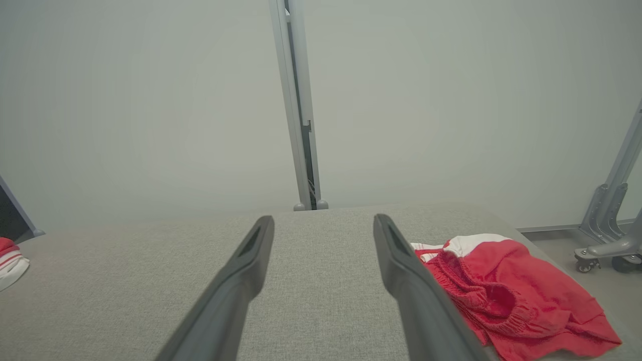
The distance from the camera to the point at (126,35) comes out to 23.5 in.
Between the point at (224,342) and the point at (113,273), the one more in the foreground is the point at (224,342).
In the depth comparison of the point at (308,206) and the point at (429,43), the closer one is the point at (429,43).
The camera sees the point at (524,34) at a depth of 23.2 in.
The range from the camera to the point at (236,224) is 19.3 in.
